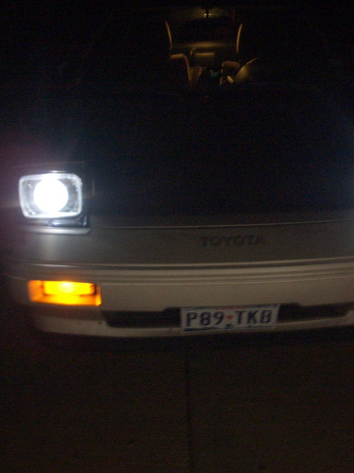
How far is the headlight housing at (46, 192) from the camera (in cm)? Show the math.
Edge pixels: (19, 196), (82, 196)
Actual size: about 21.0 cm
Apparent size = 82 - 19 = 63 px
Focal length: about 640 px
Depth = focal length * actual size / apparent size = 640 * 21.0 / 63 = 213.3 cm
